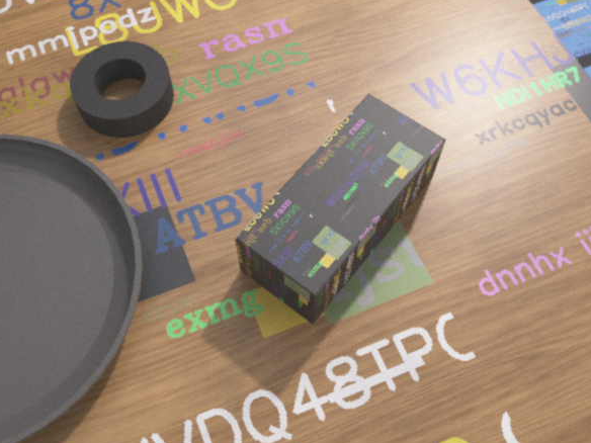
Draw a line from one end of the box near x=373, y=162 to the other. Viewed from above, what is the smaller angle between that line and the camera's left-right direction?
around 52 deg
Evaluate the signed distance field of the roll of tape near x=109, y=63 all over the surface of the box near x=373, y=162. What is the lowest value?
around 4.1 in
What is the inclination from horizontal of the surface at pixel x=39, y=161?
around 29 deg
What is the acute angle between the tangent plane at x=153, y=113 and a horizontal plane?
around 90 deg
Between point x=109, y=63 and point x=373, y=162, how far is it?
around 7.1 in
